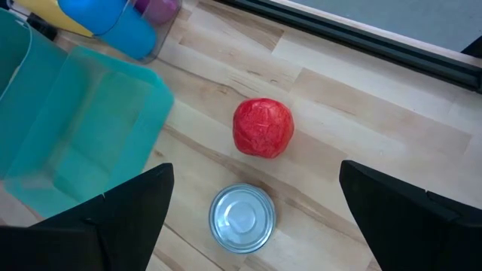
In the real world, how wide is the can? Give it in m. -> 0.09
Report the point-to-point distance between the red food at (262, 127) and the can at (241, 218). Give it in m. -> 0.12
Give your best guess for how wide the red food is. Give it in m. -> 0.08
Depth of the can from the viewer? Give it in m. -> 0.31
